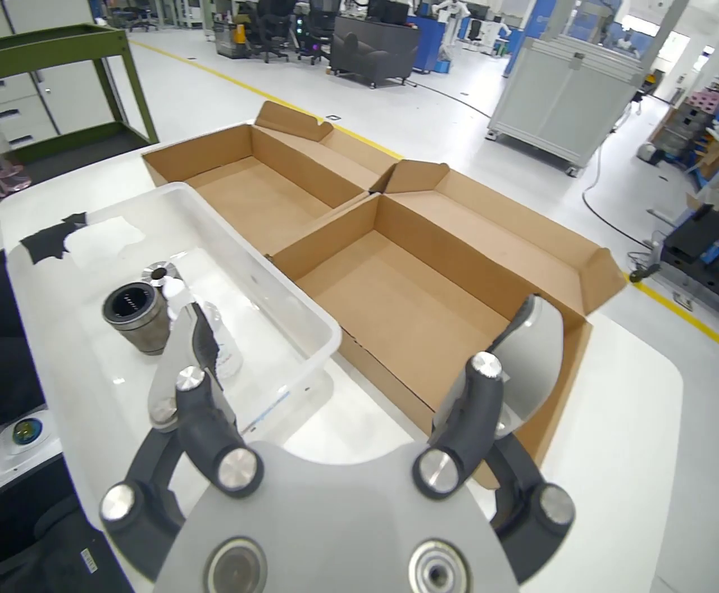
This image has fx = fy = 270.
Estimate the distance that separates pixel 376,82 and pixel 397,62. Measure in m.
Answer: Around 0.34 m, point to point.
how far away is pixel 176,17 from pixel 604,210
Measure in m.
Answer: Close to 6.49 m.
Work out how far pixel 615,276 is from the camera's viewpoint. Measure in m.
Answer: Its depth is about 0.32 m.
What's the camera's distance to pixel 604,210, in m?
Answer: Estimated at 1.80 m.
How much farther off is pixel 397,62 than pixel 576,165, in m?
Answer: About 0.93 m further away.
